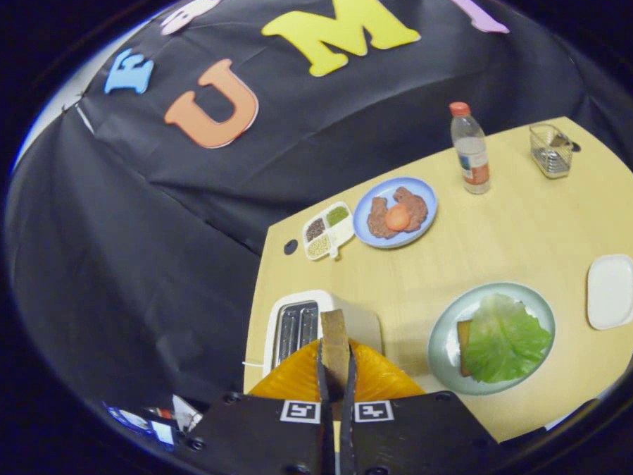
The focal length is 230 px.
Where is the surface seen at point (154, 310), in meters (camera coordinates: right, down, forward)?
(-0.668, 0.327, 0.693)

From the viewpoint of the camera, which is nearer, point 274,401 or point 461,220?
point 274,401

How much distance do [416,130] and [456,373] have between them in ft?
2.420

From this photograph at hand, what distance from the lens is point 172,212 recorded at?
828 mm

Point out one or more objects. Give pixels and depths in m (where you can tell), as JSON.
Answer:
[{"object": "black cloth wall", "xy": [127, 251]}, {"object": "pale wooden table", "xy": [515, 244], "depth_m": 0.294}]

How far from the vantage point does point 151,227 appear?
0.750 m

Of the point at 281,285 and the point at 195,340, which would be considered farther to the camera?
the point at 195,340

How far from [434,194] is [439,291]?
24.4 cm

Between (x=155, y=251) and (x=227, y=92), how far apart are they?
0.722 metres

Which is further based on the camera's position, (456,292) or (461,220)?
(461,220)

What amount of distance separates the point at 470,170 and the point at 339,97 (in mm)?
445

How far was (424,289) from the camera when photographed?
1.210 feet

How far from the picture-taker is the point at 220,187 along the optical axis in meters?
0.818

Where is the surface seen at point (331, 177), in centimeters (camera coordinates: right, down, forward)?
(5.1, -24.0, 77.2)

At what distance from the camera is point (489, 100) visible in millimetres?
426

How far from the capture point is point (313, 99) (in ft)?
1.821

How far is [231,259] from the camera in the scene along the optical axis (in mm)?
993

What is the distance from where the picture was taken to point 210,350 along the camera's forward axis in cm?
80.3
